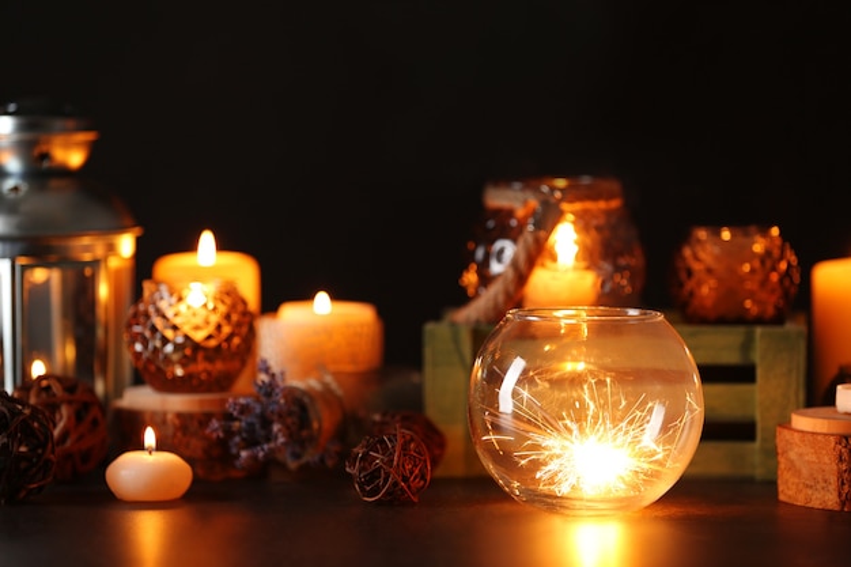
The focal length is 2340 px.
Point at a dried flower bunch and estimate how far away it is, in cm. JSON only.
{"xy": [283, 423], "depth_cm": 140.1}
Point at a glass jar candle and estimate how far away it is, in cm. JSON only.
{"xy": [586, 249], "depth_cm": 144.3}
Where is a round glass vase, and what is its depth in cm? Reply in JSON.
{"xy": [585, 408], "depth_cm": 128.3}
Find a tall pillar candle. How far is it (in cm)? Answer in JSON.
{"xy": [211, 272], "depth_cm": 153.2}
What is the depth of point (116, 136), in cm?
170.7
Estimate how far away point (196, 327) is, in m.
1.431
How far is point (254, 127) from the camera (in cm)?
169.6
